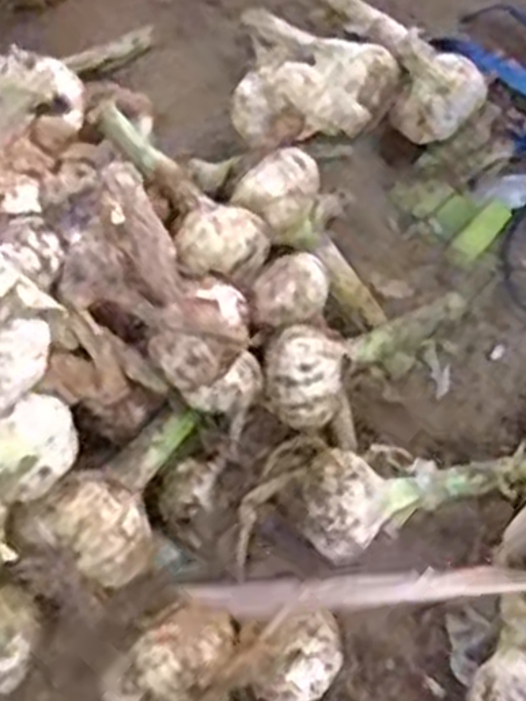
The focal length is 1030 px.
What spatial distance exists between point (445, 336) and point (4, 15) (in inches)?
13.42

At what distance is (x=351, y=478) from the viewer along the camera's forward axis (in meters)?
0.48

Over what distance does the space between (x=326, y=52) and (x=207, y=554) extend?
0.27 meters

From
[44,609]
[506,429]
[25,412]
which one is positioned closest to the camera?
[25,412]

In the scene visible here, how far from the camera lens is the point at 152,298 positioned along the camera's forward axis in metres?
0.46

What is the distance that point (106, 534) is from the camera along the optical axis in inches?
18.45

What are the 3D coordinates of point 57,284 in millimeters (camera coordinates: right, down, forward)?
(-88, -29, 451)

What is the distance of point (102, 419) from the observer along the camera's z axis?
50.9 centimetres

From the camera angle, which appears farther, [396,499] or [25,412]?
[396,499]

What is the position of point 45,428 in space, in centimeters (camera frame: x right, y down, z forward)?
(-9.2, 3.2, 44.8)

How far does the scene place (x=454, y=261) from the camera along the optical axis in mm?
557

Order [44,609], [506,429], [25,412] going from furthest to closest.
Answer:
[506,429], [44,609], [25,412]

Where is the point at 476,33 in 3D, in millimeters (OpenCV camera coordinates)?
(130, -193, 611)

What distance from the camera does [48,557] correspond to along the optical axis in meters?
0.48

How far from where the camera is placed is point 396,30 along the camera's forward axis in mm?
562

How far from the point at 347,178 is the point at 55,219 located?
189 millimetres

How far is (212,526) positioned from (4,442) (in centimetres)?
13.2

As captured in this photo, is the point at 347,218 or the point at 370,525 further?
the point at 347,218

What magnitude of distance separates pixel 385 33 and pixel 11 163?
0.23 meters

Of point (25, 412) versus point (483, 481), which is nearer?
point (25, 412)

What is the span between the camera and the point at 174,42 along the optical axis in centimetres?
61.8

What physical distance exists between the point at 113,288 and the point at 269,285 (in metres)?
0.09

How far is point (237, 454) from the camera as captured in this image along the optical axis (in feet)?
1.75
